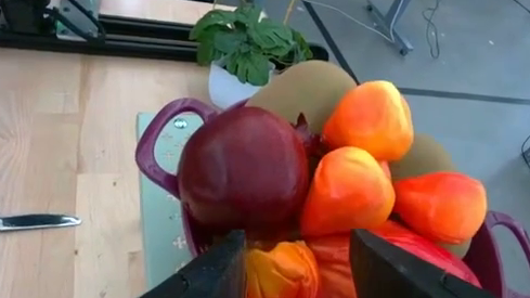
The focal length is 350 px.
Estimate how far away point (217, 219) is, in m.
0.118
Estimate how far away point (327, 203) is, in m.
0.119
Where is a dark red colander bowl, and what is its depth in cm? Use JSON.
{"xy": [481, 260], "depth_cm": 16.5}
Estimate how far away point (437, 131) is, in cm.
220.3
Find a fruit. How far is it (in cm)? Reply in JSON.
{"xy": [367, 125], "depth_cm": 12.6}
